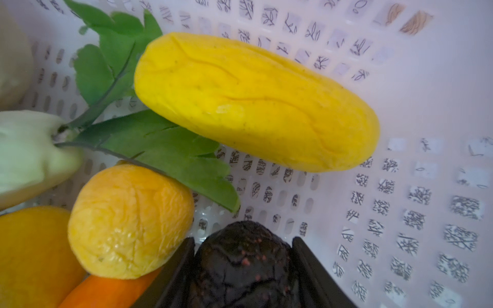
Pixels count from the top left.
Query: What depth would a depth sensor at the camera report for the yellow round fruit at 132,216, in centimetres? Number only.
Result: 7.5
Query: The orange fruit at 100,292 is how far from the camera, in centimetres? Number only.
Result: 8.3
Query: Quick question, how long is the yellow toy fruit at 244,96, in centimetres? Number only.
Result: 11.5
